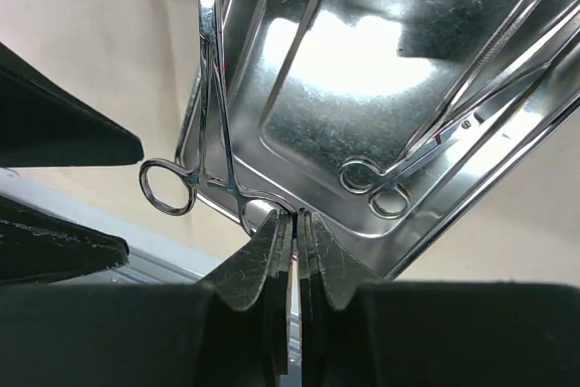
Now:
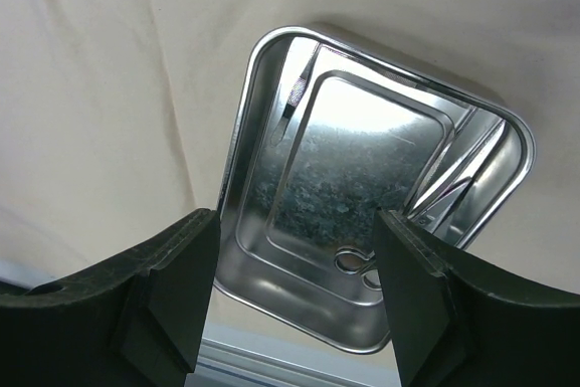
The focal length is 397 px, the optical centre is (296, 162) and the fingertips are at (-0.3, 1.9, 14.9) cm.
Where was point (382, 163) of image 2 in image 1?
[427, 33]
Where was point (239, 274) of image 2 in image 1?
[218, 177]
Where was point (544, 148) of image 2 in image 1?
out of view
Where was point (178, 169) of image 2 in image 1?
[157, 32]
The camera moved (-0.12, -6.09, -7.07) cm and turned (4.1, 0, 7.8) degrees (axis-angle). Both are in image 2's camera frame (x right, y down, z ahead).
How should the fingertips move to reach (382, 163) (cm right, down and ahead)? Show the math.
Same point in image 1: (427, 33)
Lens distortion: small
Corrected for the turn = (427, 33) rotated by (-4.1, 0, -7.8) degrees = (408, 48)
Parallax in y = 48 - 163 = -115 px
Pixels from centre = 48 - 162 = -114 px
Depth = (focal length * move down - pixels from centre * move ahead) / parallax = (397 * (-6.09) - (-114) * (-7.07)) / (-115) = (-2417.73 - 805.98) / (-115) = -3223.71 / (-115) = 28.0 cm
Right of the camera = (x - centre x) * depth / focal length = (382 - 296) * 28.0 / 397 = 6.1 cm
Down from the camera = (y - centre y) * depth / focal length = (163 - 162) * 28.0 / 397 = 0.1 cm
From the fingertips = (right, down, depth) - fingertips = (6.1, 0.1, 28.0) - (-0.3, 1.9, 14.9) = (6.4, -1.8, 13.1) cm
Between the fingers? no
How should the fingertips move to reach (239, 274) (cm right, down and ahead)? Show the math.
Same point in image 1: (218, 177)
Lens distortion: small
Corrected for the turn = (218, 177) rotated by (-4.1, 0, -7.8) degrees = (222, 216)
Parallax in y = 216 - 274 = -58 px
Pixels from centre = 216 - 162 = 54 px
Depth = (focal length * move down - pixels from centre * move ahead) / parallax = (397 * (-6.09) - 54 * (-7.07)) / (-58) = (-2417.73 - (-381.78)) / (-58) = -2035.95 / (-58) = 35.1 cm
Right of the camera = (x - centre x) * depth / focal length = (239 - 296) * 35.1 / 397 = -5.0 cm
Down from the camera = (y - centre y) * depth / focal length = (274 - 162) * 35.1 / 397 = 9.9 cm
From the fingertips = (right, down, depth) - fingertips = (-5.0, 9.9, 35.1) - (-0.3, 1.9, 14.9) = (-4.7, 8.0, 20.2) cm
Between the fingers? no
